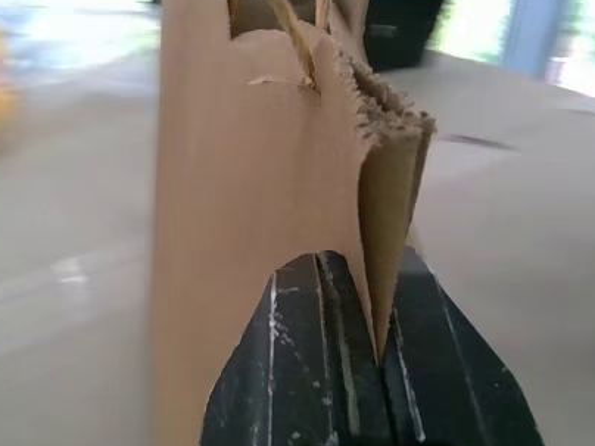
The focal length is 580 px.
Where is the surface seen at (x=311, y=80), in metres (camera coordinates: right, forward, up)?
(0.002, 0.095, 0.023)

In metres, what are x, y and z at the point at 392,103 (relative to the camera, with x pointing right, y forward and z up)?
(0.013, 0.077, 0.016)

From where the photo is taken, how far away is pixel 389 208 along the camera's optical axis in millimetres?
70

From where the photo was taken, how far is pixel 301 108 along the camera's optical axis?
0.099m

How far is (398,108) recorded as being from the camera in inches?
2.98

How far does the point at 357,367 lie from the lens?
0.062 meters

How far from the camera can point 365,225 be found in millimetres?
72

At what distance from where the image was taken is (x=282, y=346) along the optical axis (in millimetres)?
63

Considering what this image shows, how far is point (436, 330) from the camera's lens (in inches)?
2.62

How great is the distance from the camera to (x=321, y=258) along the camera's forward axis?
0.077 meters

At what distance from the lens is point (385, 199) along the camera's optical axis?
0.231 ft
